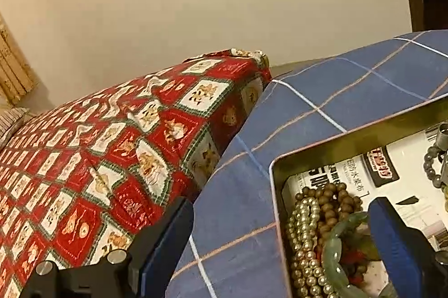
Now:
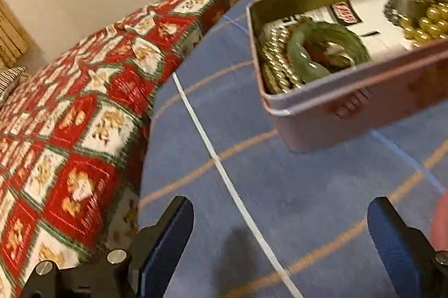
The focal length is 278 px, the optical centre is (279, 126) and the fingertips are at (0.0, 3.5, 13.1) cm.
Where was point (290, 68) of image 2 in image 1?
[323, 275]
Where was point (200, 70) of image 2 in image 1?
[216, 229]
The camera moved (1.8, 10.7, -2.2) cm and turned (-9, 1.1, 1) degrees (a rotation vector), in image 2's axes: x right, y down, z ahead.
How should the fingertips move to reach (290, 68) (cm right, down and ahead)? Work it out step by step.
In image 1: (323, 275)
Lens distortion: too large to triangulate
Depth by eye: about 18.4 cm
Right of the camera = (x - centre x) * depth / focal length = (290 - 279) * 18.4 / 278 = 0.7 cm
Down from the camera = (y - centre y) * depth / focal length = (68 - 126) * 18.4 / 278 = -3.8 cm
From the fingertips = (right, down, depth) - fingertips = (0.7, -3.8, 18.4) - (0.0, 3.5, 13.1) = (0.7, -7.3, 5.3) cm
Between the fingers? no
